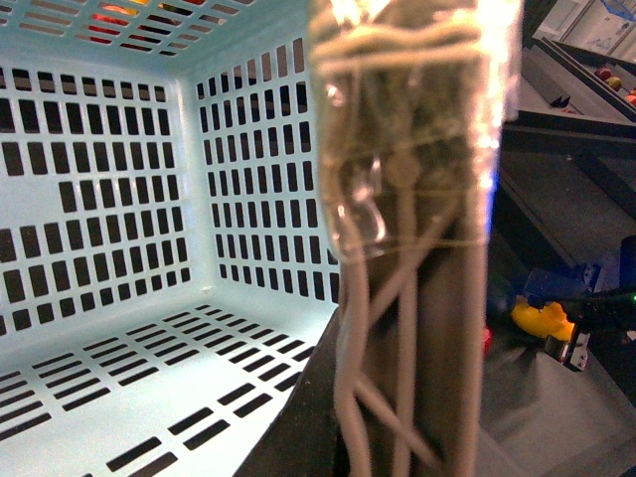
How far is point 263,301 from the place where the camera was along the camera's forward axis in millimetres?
333

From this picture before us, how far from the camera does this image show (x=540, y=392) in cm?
66.8

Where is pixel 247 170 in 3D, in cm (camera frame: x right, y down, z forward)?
(-5.4, -5.7, 30.9)

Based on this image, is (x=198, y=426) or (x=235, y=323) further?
(x=235, y=323)

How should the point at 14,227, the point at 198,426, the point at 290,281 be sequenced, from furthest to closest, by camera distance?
the point at 290,281 → the point at 14,227 → the point at 198,426

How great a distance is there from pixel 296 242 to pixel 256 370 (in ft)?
0.36

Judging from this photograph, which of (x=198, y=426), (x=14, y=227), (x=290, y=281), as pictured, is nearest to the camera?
(x=198, y=426)

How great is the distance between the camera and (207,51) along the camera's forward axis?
0.27m

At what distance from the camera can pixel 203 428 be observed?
0.19m

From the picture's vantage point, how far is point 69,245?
29.3 centimetres

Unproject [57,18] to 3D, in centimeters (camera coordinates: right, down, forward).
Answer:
(-15.7, -13.6, 23.7)

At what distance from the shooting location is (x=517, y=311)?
0.73 m

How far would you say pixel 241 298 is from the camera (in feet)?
1.03

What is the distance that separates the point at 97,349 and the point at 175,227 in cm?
11.4

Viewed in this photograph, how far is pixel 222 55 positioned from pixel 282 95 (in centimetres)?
5.0

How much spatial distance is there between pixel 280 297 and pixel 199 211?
0.10m

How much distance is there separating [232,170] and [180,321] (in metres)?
0.12

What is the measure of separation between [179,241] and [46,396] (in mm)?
158

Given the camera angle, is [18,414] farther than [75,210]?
No

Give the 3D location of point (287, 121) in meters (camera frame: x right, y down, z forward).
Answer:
(-0.022, -0.091, 0.296)

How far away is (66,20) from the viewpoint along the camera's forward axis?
0.795ft

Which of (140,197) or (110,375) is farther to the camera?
(140,197)

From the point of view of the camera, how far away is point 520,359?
2.329 ft
